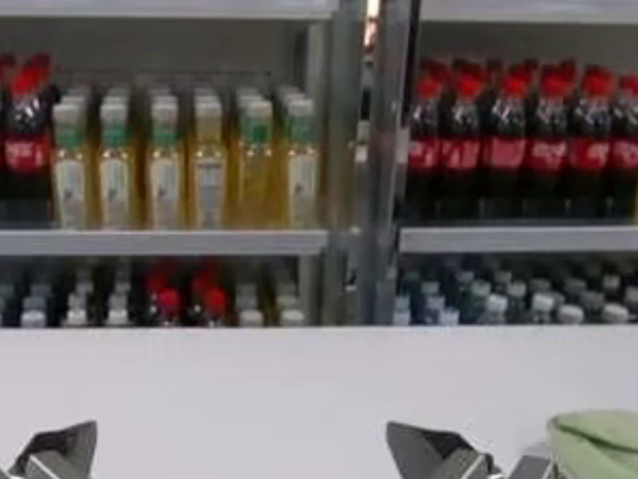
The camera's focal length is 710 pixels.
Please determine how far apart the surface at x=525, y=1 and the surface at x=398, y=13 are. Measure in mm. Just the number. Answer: 265
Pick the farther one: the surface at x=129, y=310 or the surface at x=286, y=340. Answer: surface at x=129, y=310
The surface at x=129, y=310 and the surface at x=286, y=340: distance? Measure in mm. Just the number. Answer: 665
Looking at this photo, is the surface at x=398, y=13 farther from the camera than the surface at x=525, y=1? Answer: Nope.
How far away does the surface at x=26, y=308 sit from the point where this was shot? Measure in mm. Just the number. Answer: 1148
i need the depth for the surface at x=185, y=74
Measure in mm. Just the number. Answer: 1371
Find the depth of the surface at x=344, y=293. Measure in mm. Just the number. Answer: 1119
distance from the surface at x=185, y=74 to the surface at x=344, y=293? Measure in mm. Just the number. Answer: 562
